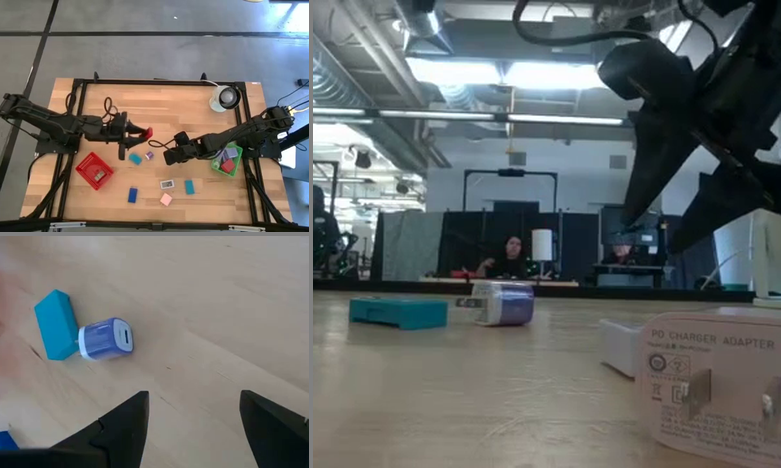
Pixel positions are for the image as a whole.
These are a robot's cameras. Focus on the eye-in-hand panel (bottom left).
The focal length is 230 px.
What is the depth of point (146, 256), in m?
0.21
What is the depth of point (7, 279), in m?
0.28
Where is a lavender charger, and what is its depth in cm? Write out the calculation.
Pixel: (107, 339)
Edge pixels: (79, 344), (132, 334)
Span in pixels = √((132 − 79)² + (344 − 334)²) = 54 px
True span ≈ 4.4 cm
Distance = focal length × true span ÷ span in pixels = 230 × 4.4 ÷ 54 = 18.7 cm
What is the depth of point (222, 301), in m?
0.18
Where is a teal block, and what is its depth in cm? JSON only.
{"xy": [55, 325], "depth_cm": 22.3}
